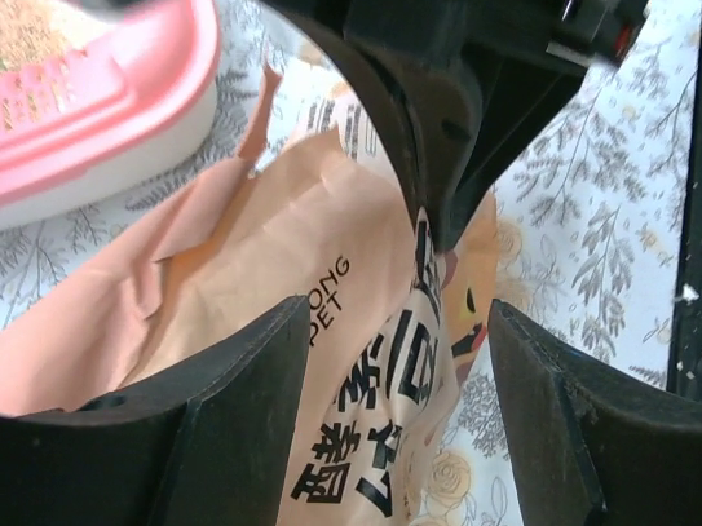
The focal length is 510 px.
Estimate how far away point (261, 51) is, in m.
0.38
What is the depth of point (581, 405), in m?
0.08
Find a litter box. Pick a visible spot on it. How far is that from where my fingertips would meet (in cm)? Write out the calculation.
Where the fingertips would meet: pixel (398, 313), depth ≈ 14.9 cm
Litter box: pixel (98, 118), depth ≈ 25.5 cm
Ahead = object depth - fingertip depth = 25.5 - 14.9 = 10.6 cm
Right of the fingertips ≈ -15.4 cm
Down from the fingertips ≈ -8.6 cm
Total distance = √(ahead² + right² + down²) = √(10.6² + (-15.4)² + (-8.6)²) = 20.6 cm
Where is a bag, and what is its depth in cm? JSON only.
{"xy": [317, 228], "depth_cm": 17.6}
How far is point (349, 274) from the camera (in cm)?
17.5
